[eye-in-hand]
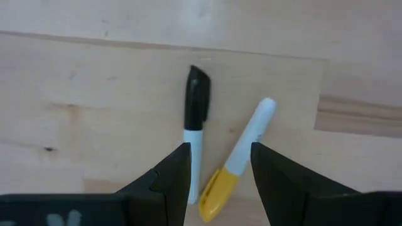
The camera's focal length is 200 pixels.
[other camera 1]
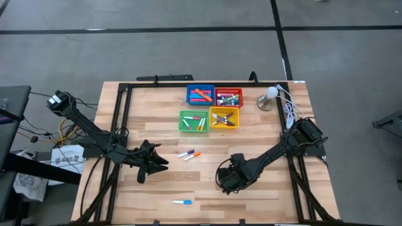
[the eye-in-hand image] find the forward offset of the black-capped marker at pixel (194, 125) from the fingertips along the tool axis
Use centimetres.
about 2 centimeters
